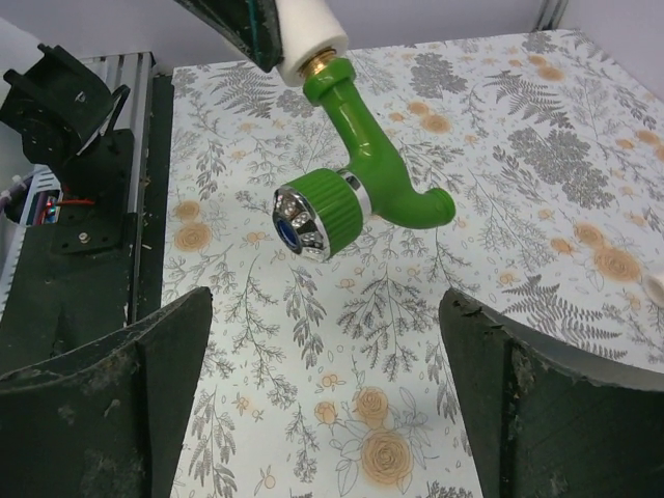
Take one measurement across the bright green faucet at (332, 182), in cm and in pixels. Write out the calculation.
Actual span ≈ 6.8 cm
Edges: (275, 225), (389, 140)
Span in the image = √((389 - 275)² + (225 - 140)²) = 142 px
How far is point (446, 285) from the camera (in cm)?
40.6
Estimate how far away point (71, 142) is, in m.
0.381
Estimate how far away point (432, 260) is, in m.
0.424
